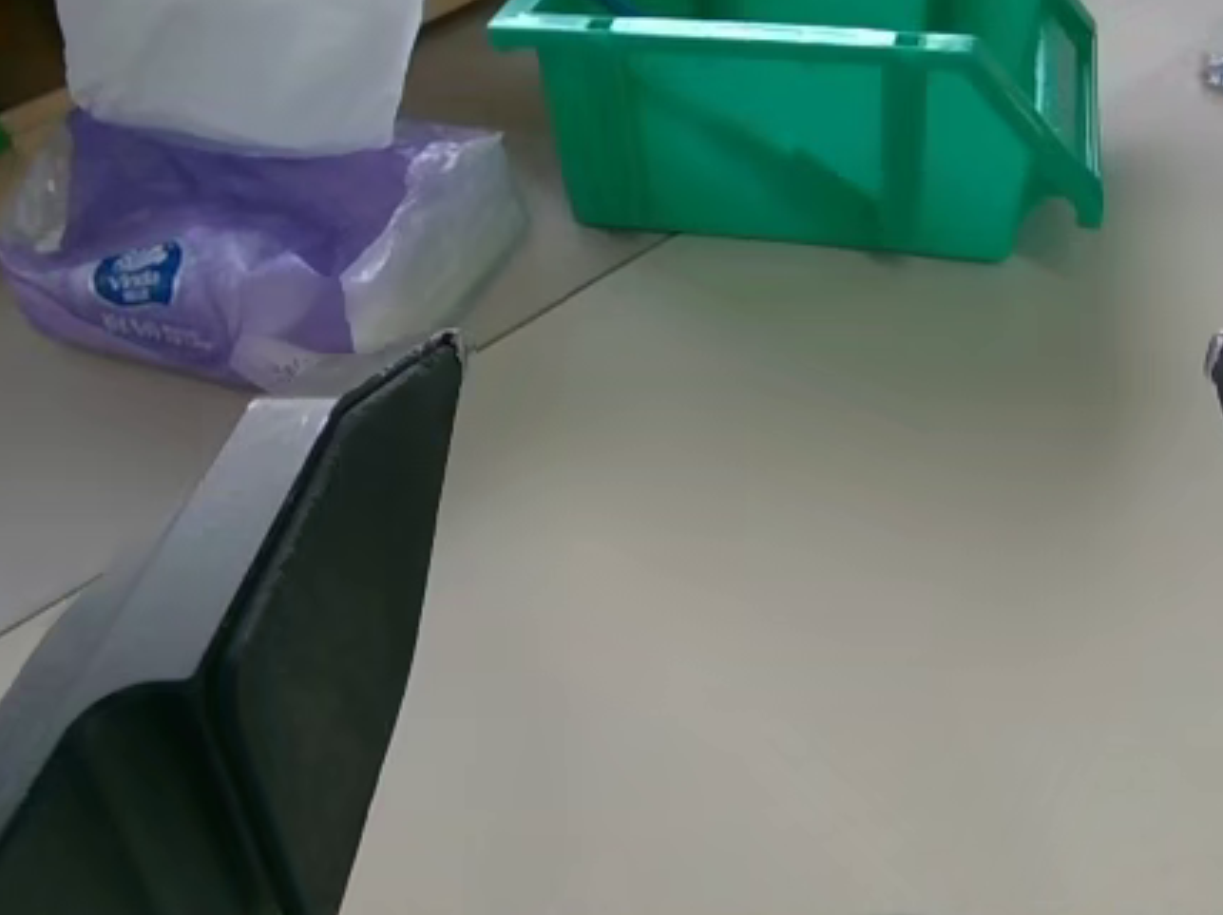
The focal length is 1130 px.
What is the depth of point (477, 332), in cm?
32.5
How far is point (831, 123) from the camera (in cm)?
31.8
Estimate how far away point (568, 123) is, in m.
0.334
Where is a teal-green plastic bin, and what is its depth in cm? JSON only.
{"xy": [853, 66], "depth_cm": 30.4}
